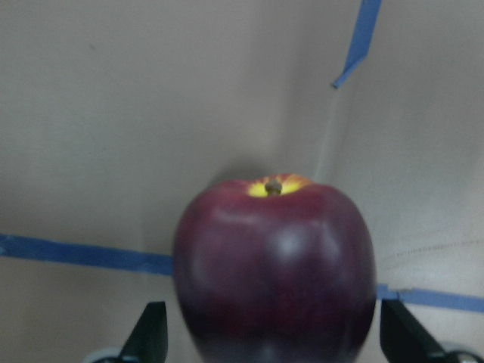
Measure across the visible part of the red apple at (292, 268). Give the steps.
Physical size ~ 9.2 cm
Opposite edges: (174, 268), (374, 268)
Size in pixels = 374 - 174 = 200 px
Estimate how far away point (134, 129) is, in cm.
15.3
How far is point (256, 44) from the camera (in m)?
0.16
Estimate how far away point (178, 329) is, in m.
0.18
